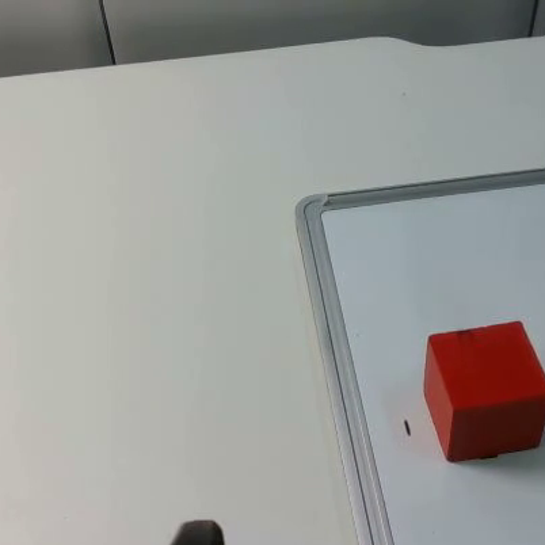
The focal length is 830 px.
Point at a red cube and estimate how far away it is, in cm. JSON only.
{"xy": [488, 391], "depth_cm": 41.0}
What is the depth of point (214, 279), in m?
0.557
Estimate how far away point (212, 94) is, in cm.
70.9
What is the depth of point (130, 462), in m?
0.462
